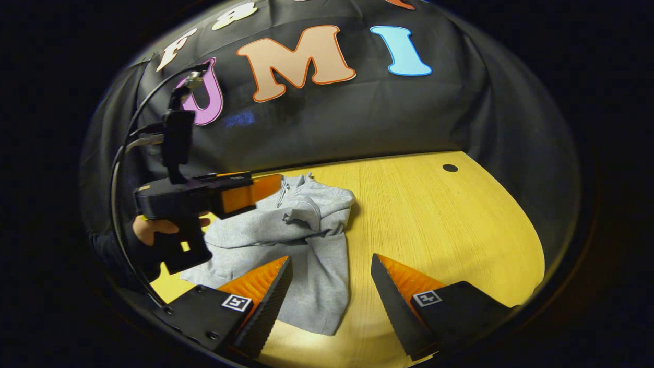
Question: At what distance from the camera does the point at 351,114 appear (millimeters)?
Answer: 532

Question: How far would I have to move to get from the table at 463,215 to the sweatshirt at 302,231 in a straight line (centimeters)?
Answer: 35.8

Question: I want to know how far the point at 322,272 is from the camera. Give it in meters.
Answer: 0.245

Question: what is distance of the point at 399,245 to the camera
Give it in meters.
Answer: 0.270

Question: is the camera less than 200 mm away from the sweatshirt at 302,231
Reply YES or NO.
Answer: NO

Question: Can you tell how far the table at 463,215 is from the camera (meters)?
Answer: 0.277

